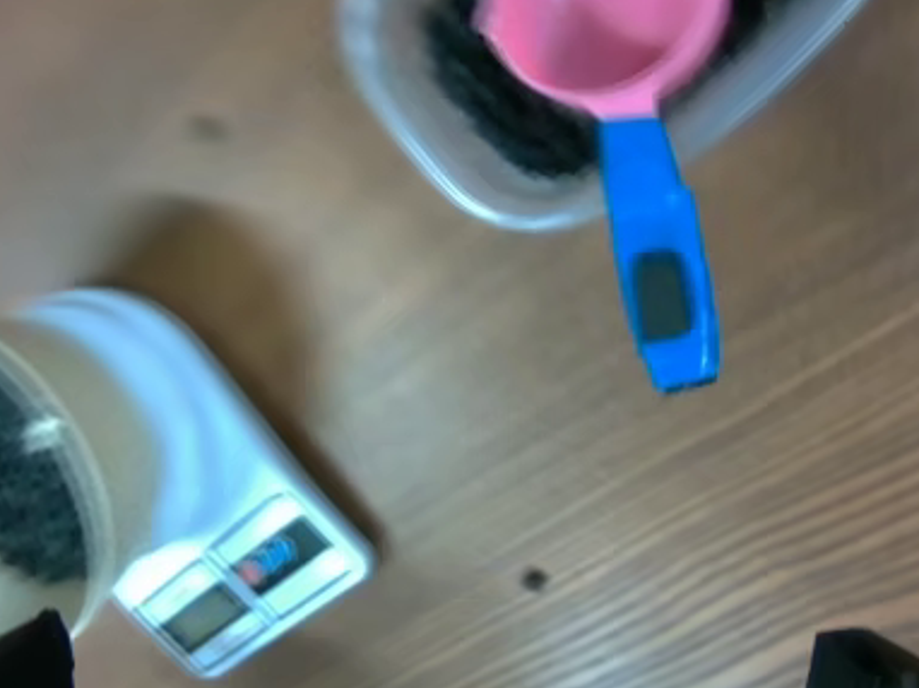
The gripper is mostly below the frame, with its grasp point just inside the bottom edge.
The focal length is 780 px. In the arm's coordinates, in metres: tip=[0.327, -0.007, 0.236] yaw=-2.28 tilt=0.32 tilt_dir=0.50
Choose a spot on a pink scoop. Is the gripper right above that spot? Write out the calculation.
Pink scoop: pixel (600, 20)
Spot straight below the gripper: (637, 279)
Error right in the image ≈ -0.014 m
Error up in the image ≈ 0.093 m
Image right, in the arm's axes = (cos(yaw), sin(yaw)) = (cos(-2.28), sin(-2.28)) = (-0.651, -0.759)
Image up, in the arm's axes = (-sin(yaw), cos(yaw)) = (0.759, -0.651)
Move = error right * image right + error up * image up = -0.014 * (-0.651, -0.759) + 0.093 * (0.759, -0.651) = (0.080, -0.050) m
Target = tip + move = (0.327, -0.007) + (0.080, -0.050) = (0.407, -0.057) m
Distance to move = sqrt(0.080^2 + (-0.050)^2) = 0.094 m
Lined up (within 0.02 m)? 0.094 >= 0.02, so no
